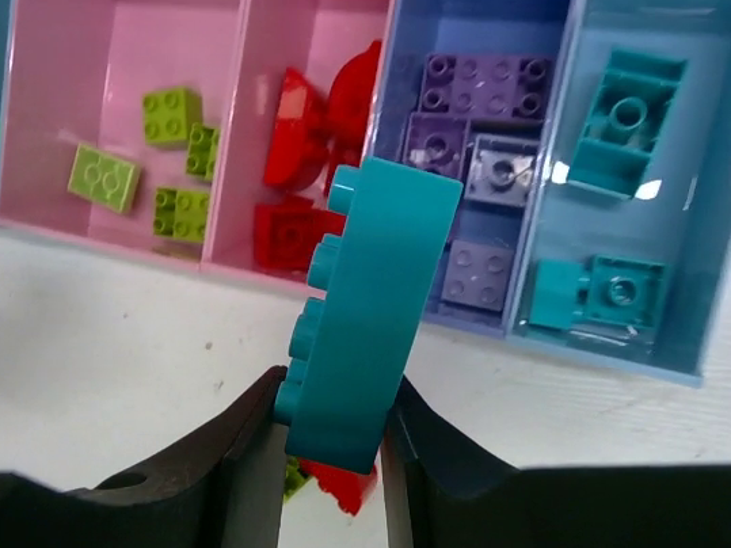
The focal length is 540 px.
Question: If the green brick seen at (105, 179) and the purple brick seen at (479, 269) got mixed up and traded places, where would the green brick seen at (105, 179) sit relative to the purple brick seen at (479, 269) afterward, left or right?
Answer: right

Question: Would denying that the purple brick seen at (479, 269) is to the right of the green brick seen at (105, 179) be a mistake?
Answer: yes

